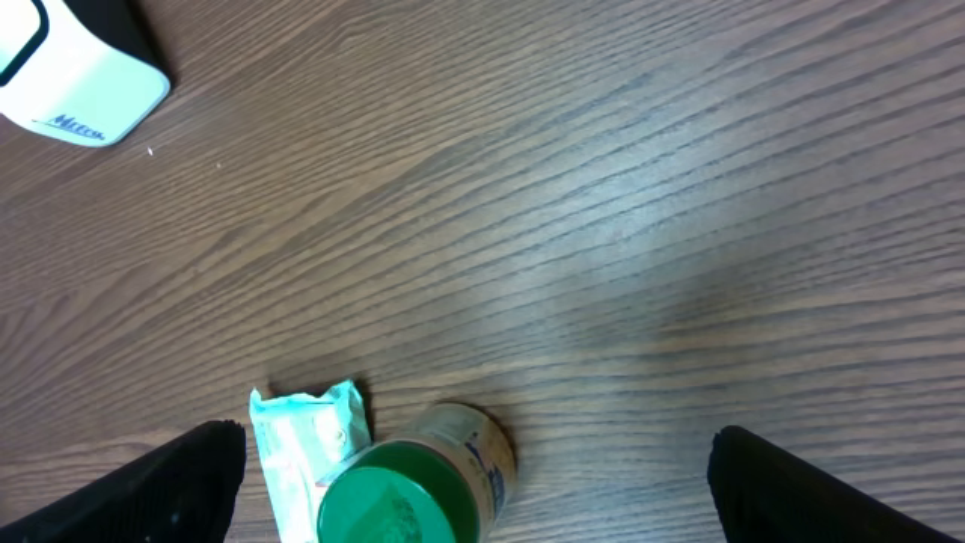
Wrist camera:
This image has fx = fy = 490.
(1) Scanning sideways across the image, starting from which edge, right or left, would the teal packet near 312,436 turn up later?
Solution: right
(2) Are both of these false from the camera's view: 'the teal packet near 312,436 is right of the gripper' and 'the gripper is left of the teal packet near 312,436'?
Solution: yes
